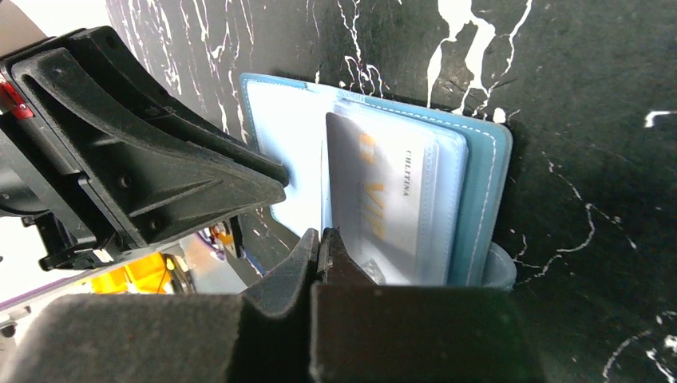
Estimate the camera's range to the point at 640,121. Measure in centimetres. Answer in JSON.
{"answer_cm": 7.8}
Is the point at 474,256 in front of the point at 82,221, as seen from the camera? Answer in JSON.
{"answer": true}
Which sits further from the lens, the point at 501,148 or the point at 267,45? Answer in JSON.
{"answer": "point at 267,45"}
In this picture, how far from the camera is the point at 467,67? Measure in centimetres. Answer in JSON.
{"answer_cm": 10.5}
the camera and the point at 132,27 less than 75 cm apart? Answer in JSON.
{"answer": true}
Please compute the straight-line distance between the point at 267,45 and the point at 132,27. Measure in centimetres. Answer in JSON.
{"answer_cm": 32.0}
